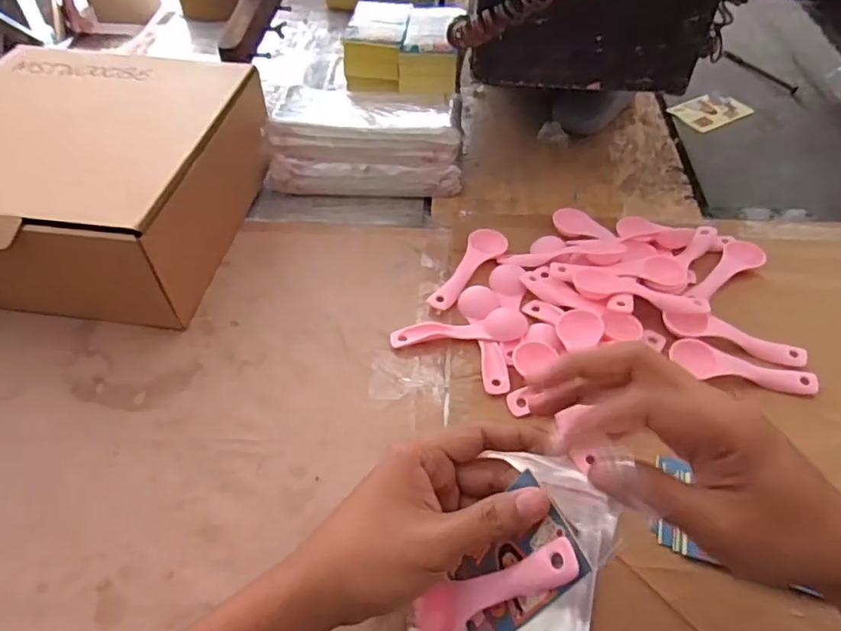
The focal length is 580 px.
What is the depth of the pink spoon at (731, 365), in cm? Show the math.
Edge pixels: (668, 350), (817, 393)
True size parallel to the image plane ≈ 12.0 cm
Size in the image = √((817 - 668)² + (393 - 350)²) = 155 px
Distance from the camera = focal length · true size / size in the image = 580 · 12.0 / 155 = 44.9 cm
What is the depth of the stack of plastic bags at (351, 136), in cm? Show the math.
Edge pixels: (267, 139), (461, 146)
True size parallel to the image plane ≈ 20.2 cm
Size in the image = √((461 - 267)² + (146 - 139)²) = 194 px
Distance from the camera = focal length · true size / size in the image = 580 · 20.2 / 194 = 60.4 cm
